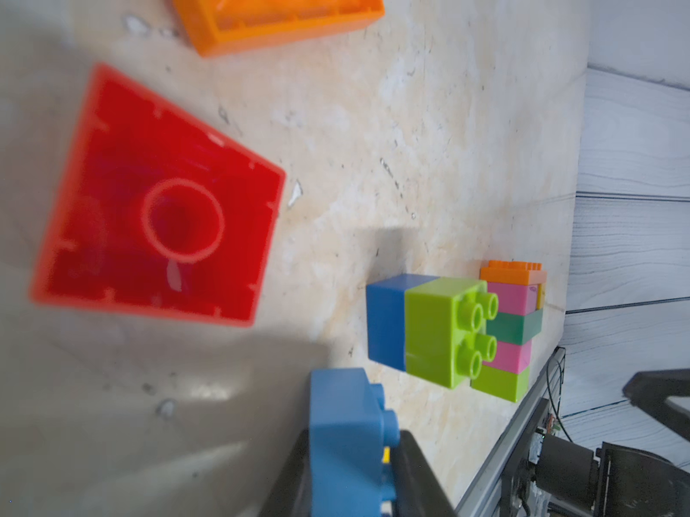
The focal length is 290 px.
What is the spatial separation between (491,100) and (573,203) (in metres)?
0.444

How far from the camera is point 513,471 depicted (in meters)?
0.279

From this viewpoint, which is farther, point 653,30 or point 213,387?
point 653,30

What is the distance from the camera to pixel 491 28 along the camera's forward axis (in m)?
0.192

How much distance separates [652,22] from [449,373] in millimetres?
711

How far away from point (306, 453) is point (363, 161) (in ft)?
0.301

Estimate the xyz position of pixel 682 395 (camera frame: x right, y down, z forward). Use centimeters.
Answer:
(15.9, 6.0, 13.2)

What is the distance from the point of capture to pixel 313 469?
0.075 meters

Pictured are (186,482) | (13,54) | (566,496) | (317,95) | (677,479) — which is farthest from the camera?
(566,496)

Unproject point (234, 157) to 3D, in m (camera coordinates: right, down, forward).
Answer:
(-0.020, -0.017, 0.054)

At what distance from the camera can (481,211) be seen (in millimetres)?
202

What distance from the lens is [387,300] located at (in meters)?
0.111

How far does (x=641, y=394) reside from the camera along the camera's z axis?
13.8 centimetres

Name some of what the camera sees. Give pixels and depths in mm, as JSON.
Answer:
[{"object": "long blue lego brick", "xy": [343, 416], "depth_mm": 80}]

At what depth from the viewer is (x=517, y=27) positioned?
226 millimetres

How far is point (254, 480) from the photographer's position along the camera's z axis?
0.084 meters

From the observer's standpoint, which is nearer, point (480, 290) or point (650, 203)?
point (480, 290)

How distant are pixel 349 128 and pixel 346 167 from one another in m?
0.013
